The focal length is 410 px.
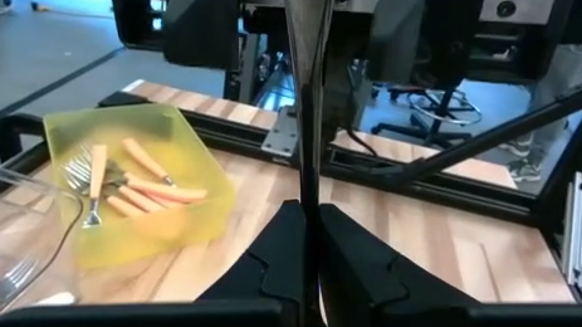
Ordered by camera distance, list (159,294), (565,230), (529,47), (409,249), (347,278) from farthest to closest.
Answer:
(565,230) > (409,249) > (159,294) > (529,47) > (347,278)

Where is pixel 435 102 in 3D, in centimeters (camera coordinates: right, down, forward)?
(101.0, -43.0, 288.8)

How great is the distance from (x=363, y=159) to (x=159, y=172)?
0.331 m

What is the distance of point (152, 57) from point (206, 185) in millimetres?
3060

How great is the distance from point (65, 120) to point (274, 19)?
501mm

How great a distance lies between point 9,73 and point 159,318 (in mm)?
3228

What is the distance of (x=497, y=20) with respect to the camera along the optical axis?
0.513ft

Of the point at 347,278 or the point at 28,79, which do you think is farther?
the point at 28,79

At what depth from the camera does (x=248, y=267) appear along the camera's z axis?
0.070 meters

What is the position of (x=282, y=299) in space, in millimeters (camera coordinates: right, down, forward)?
(-1, 20, 59)

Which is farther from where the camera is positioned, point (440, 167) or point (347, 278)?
point (440, 167)

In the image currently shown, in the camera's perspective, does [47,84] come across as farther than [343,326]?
Yes

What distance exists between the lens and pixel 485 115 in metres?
2.966

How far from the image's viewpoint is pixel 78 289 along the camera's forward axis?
15.82 inches

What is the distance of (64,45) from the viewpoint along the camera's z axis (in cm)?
314.4

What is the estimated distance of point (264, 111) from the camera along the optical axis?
821 mm

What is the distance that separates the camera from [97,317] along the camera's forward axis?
0.113 feet

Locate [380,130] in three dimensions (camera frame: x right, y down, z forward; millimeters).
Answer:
(606, -230, 2813)

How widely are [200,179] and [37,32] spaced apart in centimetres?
358.6

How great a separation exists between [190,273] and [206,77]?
283.1 centimetres

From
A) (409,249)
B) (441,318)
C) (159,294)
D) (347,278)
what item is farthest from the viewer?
(409,249)

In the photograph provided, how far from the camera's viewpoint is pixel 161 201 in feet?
1.689

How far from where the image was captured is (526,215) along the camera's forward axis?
2.109ft
